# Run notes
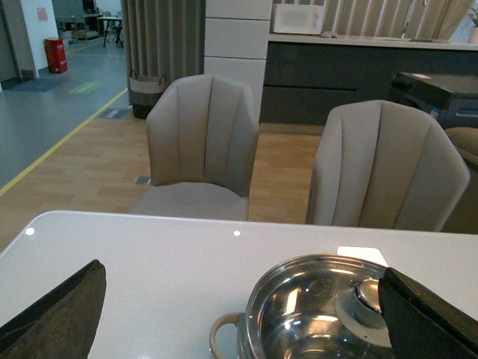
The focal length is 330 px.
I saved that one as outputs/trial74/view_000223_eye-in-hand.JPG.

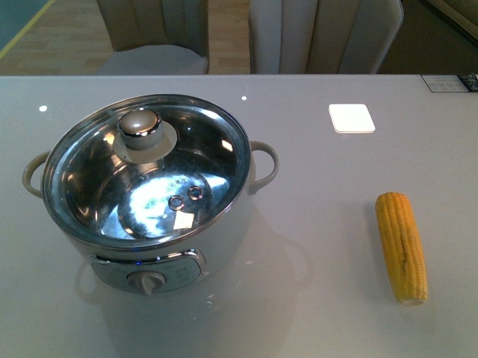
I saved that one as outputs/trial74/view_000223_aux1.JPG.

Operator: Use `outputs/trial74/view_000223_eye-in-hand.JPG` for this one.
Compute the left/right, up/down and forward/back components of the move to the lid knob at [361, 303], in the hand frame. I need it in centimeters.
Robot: 12.7 cm to the right, then 15.5 cm down, then 13.6 cm forward
